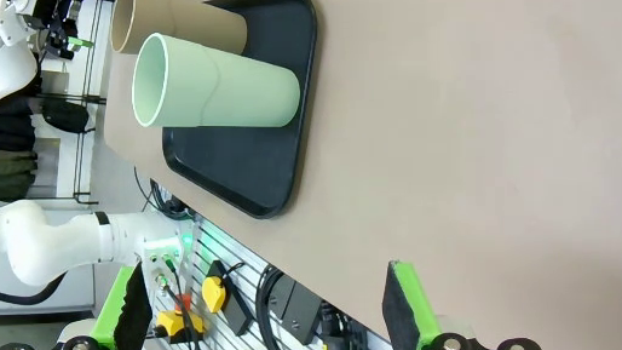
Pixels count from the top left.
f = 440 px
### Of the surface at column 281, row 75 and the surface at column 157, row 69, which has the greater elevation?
The surface at column 157, row 69

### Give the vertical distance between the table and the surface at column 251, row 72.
Approx. 6.8 cm

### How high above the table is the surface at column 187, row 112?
Approx. 13.0 cm

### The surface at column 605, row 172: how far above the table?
Approx. 0.0 cm

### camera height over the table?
Approx. 30.9 cm

